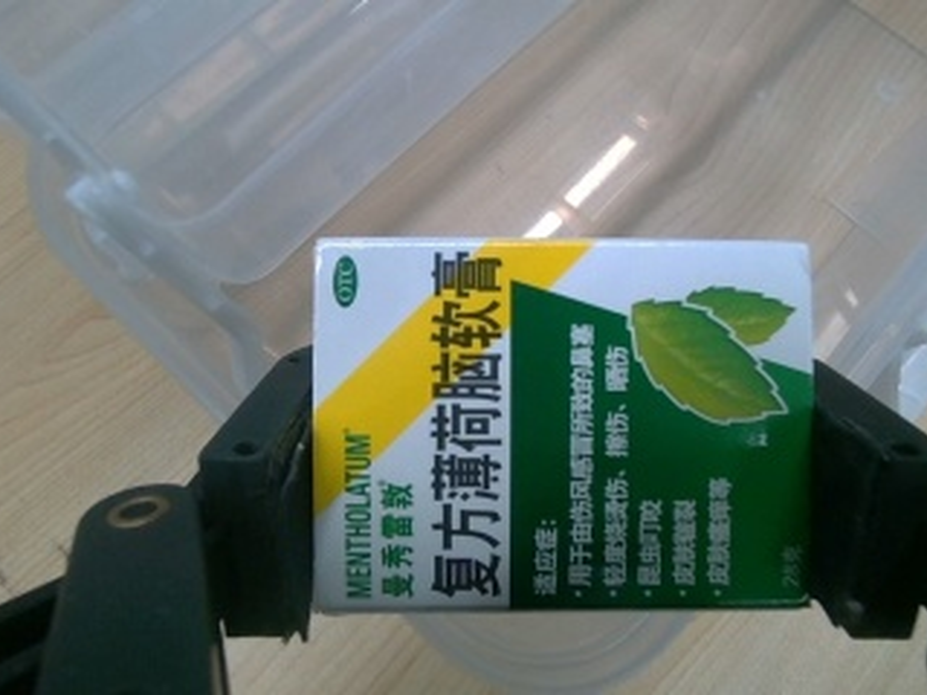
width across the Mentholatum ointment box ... 6.1 centimeters
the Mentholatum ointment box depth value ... 7.7 centimeters
